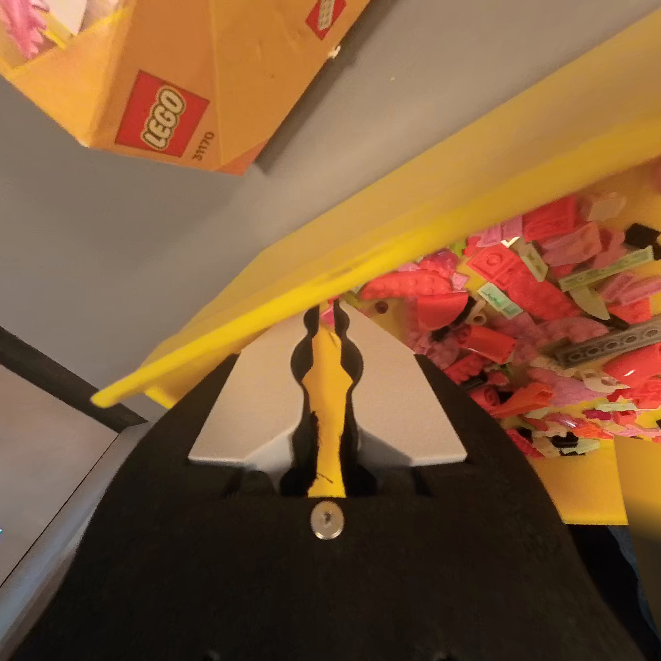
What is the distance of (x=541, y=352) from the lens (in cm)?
16.4

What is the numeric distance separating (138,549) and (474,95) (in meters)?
0.158

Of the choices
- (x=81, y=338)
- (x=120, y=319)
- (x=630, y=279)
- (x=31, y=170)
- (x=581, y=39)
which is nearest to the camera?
(x=581, y=39)

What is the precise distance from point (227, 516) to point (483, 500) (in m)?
0.051

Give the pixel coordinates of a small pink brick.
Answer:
(331,319)

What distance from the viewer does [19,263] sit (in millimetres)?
196

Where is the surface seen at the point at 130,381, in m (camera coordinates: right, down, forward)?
(-0.051, 0.013, 0.072)

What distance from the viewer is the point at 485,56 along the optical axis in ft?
0.305

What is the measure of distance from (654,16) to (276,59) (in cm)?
10.4

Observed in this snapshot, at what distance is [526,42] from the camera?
0.090 metres

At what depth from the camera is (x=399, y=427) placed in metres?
0.071

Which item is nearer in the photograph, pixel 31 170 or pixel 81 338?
pixel 31 170

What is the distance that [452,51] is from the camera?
9.4cm

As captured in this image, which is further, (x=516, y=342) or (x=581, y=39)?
(x=516, y=342)

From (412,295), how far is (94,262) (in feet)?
0.671

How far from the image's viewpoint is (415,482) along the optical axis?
0.061 metres

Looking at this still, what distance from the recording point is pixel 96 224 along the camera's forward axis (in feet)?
0.536

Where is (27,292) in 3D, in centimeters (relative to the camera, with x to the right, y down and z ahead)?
(-23.6, -2.9, 21.6)
